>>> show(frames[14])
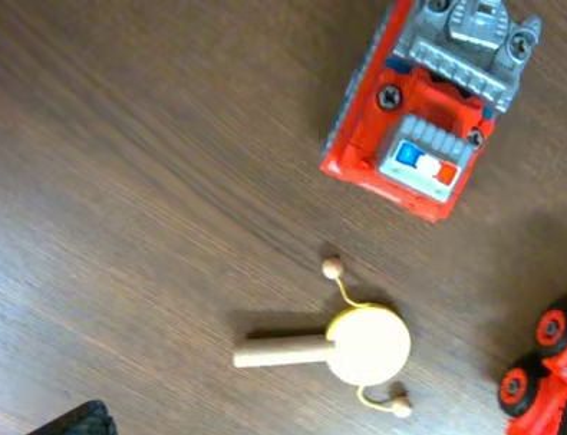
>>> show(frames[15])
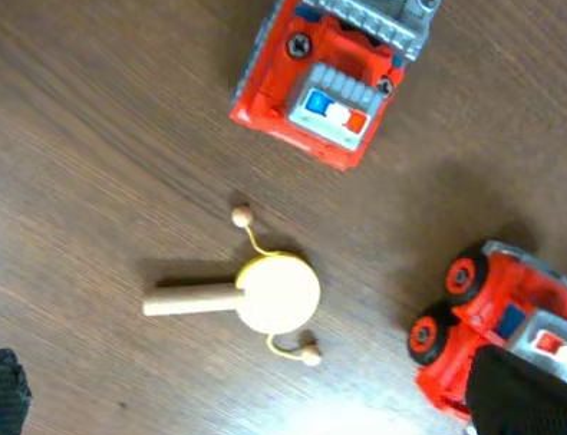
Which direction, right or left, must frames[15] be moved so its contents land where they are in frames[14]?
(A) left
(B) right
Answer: (B)
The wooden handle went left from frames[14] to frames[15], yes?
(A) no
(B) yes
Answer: (B)
